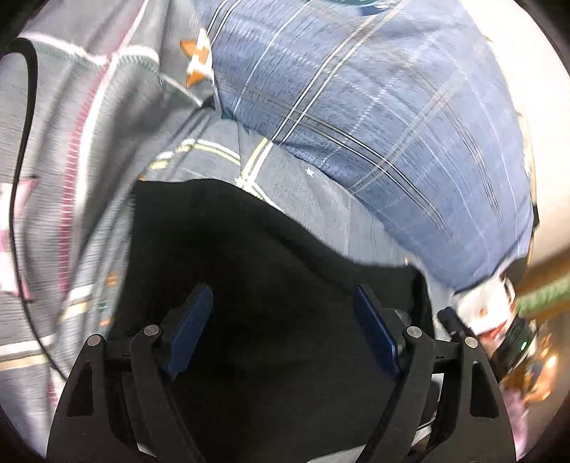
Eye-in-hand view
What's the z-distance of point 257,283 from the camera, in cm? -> About 17.0 cm
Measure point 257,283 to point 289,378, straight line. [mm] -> About 82 mm
